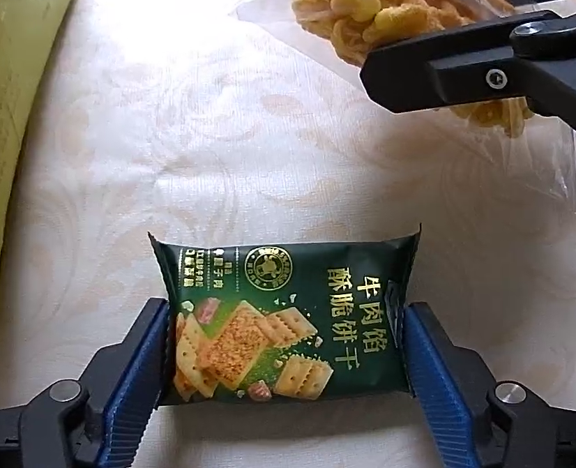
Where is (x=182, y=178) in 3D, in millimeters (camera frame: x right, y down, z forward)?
(-35, -18, 138)

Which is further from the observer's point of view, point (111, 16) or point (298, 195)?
point (111, 16)

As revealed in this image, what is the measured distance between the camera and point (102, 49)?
0.162m

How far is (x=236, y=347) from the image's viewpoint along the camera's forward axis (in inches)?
4.08

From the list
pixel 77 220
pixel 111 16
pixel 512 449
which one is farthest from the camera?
pixel 111 16

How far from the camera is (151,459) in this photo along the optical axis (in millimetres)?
103

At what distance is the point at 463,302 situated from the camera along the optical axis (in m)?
0.123

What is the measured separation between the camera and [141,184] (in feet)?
0.447

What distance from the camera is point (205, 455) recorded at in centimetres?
10.4

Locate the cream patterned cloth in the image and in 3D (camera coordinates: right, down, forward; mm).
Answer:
(219, 121), at (-24, -40, 148)

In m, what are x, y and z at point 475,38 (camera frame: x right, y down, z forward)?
(0.037, -0.038, 0.072)

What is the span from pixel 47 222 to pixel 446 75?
12.7 cm

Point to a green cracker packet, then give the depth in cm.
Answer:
(289, 351), 10.4 cm

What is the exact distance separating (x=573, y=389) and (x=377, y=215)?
90 millimetres

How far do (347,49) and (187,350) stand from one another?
8.7 centimetres

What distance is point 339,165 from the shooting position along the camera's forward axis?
0.142 m

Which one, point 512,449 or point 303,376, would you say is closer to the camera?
point 512,449

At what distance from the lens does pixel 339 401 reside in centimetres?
11.2

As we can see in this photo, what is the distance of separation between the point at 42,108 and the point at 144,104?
45mm
